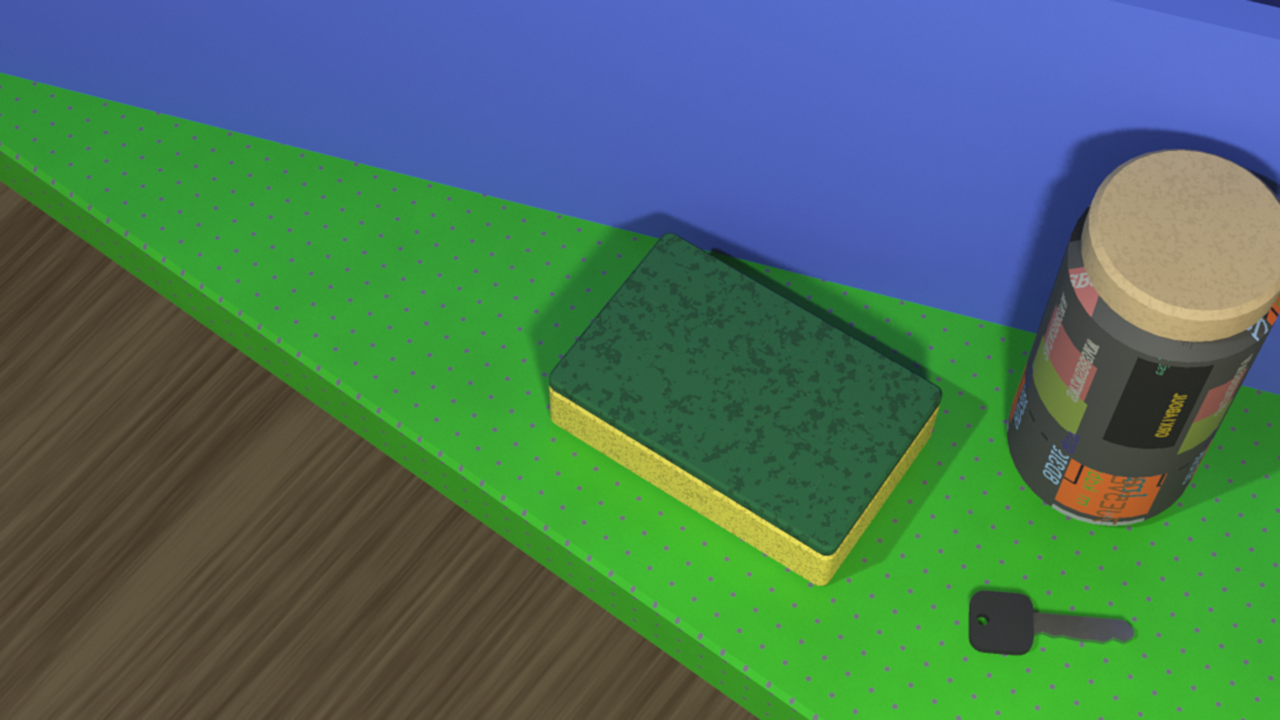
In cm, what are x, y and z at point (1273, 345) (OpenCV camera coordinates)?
(20.3, -0.5, 69.5)

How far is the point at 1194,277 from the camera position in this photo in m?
0.587

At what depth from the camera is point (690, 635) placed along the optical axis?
673mm

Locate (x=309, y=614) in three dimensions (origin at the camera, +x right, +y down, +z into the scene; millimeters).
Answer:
(-234, 180, 1535)

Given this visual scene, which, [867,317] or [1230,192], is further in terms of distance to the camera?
[867,317]

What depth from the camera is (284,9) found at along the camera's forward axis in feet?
2.273

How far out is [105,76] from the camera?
757 mm

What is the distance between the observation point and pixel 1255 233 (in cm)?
59.4

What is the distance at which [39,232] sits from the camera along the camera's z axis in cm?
169.1

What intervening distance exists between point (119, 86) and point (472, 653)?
32.40 inches

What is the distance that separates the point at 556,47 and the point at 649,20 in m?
0.038

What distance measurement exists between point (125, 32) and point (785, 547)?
282 mm

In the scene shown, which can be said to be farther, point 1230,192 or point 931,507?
point 931,507

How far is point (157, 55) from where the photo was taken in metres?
0.736

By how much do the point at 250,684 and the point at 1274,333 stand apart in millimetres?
973

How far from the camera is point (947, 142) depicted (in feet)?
2.146

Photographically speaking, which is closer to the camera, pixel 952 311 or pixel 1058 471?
pixel 1058 471
